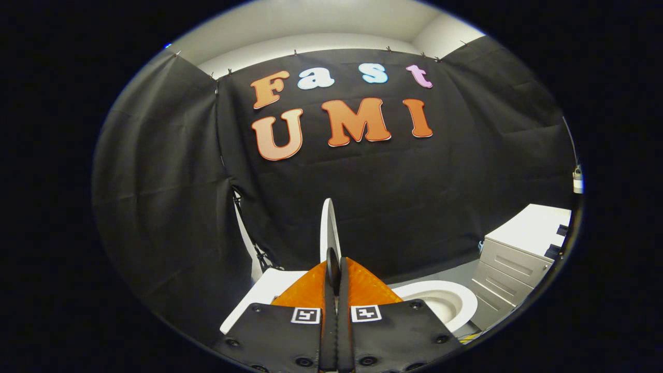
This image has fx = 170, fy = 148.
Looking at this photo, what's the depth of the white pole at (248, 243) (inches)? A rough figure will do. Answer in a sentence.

From the viewpoint of this photo, the white pole at (248, 243) is 45 in away.

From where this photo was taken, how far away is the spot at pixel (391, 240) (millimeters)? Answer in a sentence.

The distance between the lens and the spot at pixel (391, 240) is 1079 mm.

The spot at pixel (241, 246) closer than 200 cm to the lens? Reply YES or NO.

YES.

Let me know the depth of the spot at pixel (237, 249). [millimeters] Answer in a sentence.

Along the camera's viewing axis, the spot at pixel (237, 249) is 991 mm out.

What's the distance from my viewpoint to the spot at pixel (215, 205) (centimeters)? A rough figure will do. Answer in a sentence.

The distance between the lens and the spot at pixel (215, 205) is 88 cm.

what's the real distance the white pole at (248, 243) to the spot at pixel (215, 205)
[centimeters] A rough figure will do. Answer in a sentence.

Going straight from the white pole at (248, 243) to the spot at pixel (215, 205) covers 46 cm.

